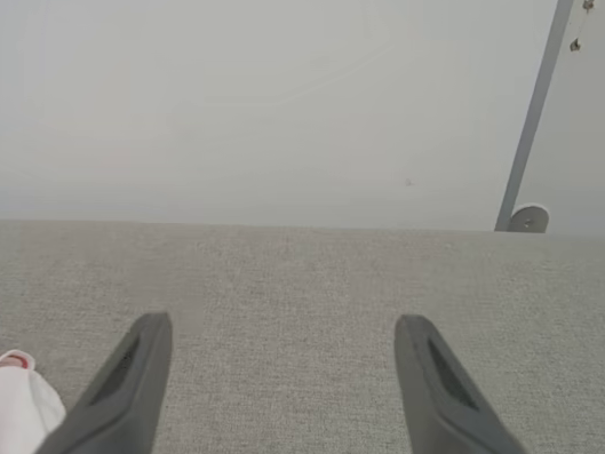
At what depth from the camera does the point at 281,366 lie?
288 mm

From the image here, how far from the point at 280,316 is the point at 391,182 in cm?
29.0

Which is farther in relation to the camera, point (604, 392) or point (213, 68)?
point (213, 68)

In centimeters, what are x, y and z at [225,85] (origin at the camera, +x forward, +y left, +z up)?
(51.5, 7.0, 12.8)

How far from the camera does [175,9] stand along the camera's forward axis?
477 mm

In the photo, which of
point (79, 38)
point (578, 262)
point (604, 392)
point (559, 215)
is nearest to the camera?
point (604, 392)

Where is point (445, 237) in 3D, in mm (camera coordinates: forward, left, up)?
(414, -102, -8)

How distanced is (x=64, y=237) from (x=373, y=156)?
0.300 metres

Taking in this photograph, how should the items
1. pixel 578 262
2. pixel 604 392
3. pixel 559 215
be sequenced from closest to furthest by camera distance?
pixel 604 392 < pixel 578 262 < pixel 559 215

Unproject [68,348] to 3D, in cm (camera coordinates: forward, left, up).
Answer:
(28.9, 12.2, -6.3)

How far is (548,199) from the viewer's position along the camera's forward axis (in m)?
0.658

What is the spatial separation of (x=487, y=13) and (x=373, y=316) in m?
0.303

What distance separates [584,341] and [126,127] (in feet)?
1.368

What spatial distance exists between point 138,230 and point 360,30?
0.255 metres

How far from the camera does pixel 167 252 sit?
14.70 inches

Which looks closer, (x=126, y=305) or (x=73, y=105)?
(x=126, y=305)

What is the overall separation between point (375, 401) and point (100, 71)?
387 mm

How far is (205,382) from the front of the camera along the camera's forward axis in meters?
0.276

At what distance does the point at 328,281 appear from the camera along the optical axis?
13.91 inches

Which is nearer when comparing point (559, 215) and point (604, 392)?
point (604, 392)

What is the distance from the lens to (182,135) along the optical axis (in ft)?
1.774

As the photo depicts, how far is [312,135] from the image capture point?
1.789ft

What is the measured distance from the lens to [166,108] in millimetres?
524
